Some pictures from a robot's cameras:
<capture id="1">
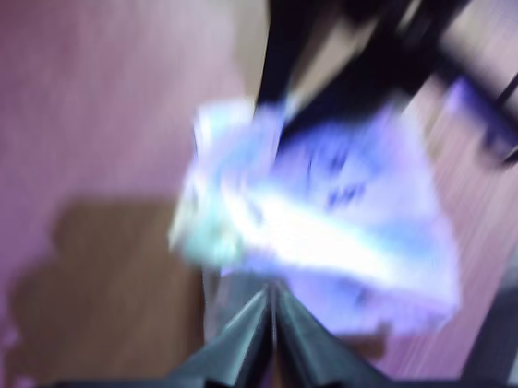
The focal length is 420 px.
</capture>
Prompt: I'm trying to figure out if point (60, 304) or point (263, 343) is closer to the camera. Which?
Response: Point (263, 343)

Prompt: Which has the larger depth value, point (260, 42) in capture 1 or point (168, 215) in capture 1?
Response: Point (260, 42) in capture 1

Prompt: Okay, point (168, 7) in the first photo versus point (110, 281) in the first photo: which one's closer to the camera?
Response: Point (110, 281) in the first photo

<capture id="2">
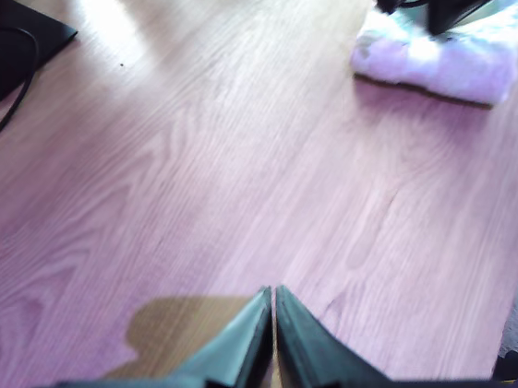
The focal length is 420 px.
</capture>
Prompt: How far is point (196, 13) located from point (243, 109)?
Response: Approximately 141 millimeters

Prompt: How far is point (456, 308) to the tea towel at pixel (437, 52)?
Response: Approximately 193 millimeters

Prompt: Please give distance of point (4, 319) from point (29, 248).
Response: Approximately 51 millimeters

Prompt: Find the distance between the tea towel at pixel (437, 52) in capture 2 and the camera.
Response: Approximately 326 millimeters

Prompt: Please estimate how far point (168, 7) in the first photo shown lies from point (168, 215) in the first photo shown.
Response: Approximately 121 millimeters

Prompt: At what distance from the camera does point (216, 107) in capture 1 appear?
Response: Approximately 228 millimeters

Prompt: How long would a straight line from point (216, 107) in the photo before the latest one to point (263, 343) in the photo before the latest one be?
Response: Approximately 154 millimeters

